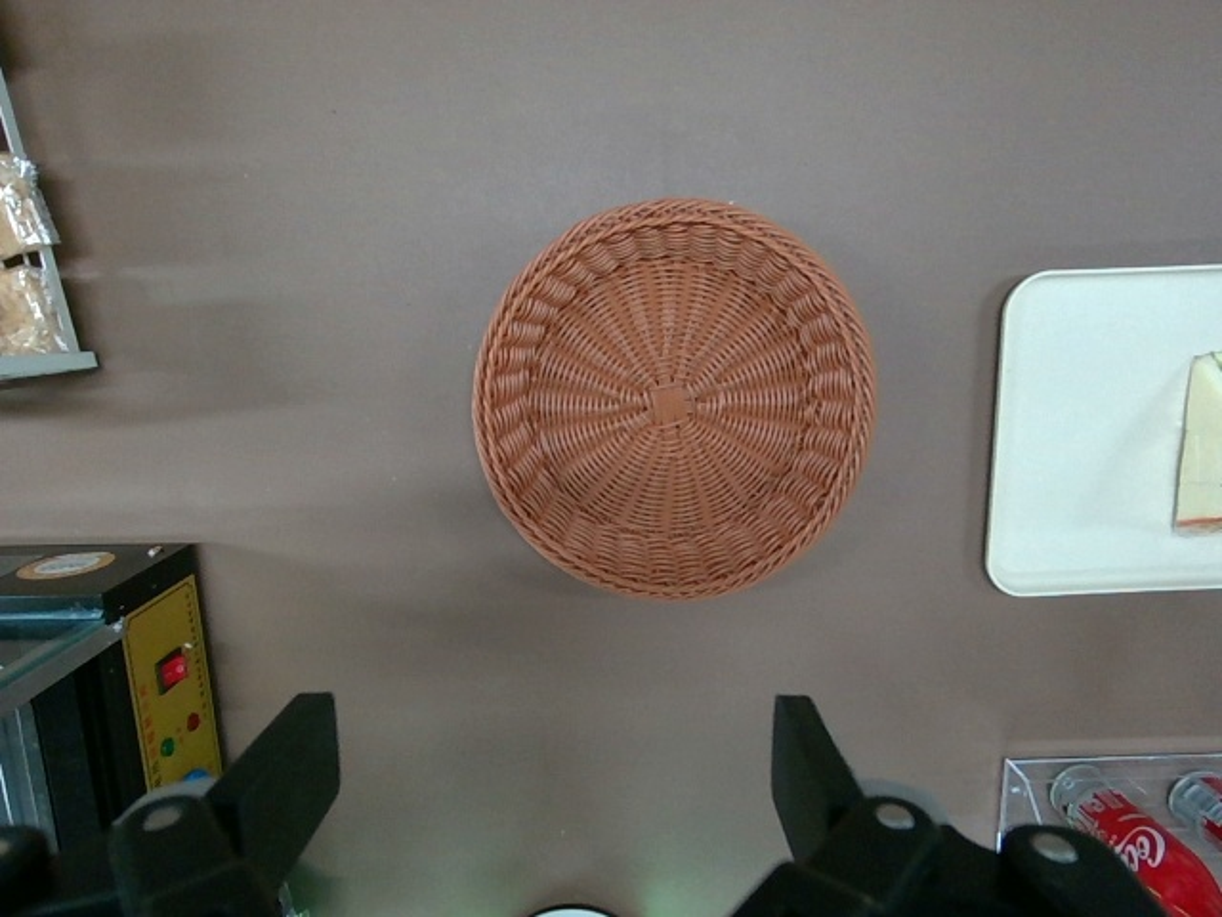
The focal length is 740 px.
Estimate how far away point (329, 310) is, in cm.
57.7
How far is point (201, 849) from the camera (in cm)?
9.8
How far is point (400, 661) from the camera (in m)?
0.638
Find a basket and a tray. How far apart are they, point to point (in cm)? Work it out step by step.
Basket: pixel (676, 363), depth: about 57.4 cm
Tray: pixel (1100, 344), depth: about 58.2 cm
Offset across the image: about 33.7 cm
Depth offset = 58.2 - 57.4 = 0.8 cm
Straight-line distance = sqrt(offset across the image^2 + depth offset^2) = sqrt(33.7^2 + 0.8^2) = 33.7 cm
